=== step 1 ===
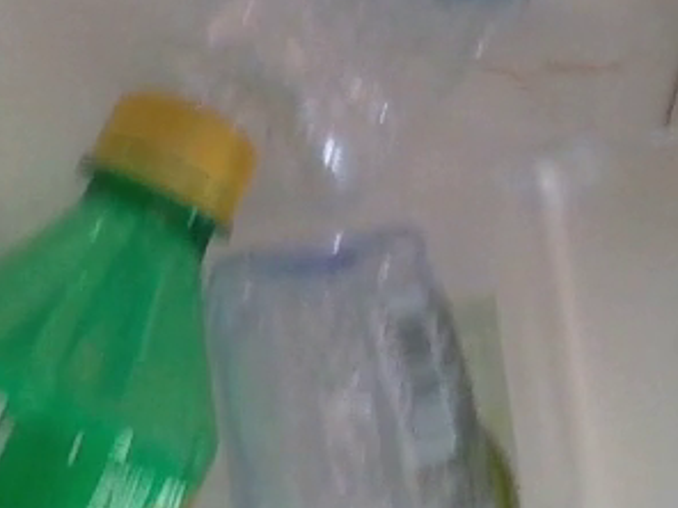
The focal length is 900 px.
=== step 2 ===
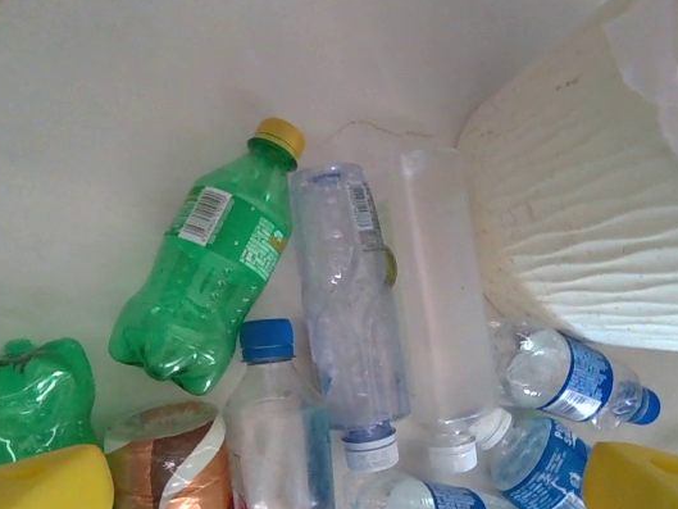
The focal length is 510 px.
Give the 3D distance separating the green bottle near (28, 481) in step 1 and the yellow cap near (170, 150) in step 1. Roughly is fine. 6 cm.
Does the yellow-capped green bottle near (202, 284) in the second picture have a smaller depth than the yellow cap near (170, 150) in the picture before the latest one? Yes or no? No.
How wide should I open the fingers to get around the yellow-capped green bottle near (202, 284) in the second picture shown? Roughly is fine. 6 cm.
